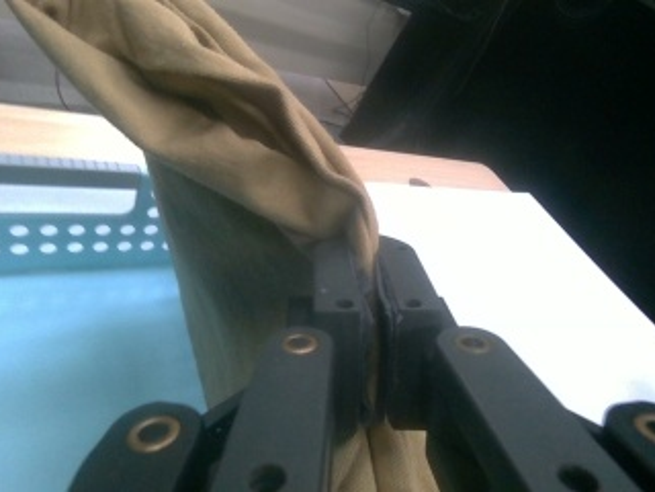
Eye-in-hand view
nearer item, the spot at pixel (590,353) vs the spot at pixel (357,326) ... the spot at pixel (357,326)
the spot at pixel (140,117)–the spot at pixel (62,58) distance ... 0.02 meters
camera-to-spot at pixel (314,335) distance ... 0.07 meters
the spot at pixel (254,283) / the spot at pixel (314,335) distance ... 0.07 meters
